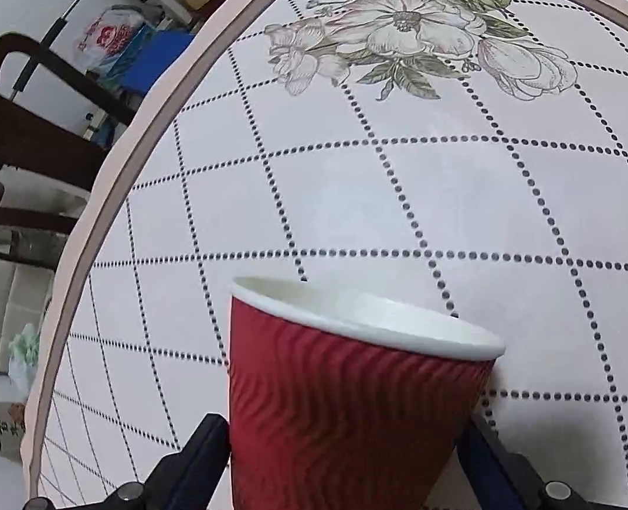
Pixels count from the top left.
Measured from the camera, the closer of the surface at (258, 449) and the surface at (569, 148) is the surface at (258, 449).
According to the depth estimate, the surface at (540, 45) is 16.3 cm from the camera.
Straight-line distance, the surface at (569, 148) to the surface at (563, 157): 0.8 cm.
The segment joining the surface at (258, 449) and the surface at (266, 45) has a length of 27.1 cm.
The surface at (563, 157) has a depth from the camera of 14.8 cm.
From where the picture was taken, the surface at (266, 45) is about 24.6 cm away.
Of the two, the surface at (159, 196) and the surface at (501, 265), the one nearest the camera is the surface at (501, 265).
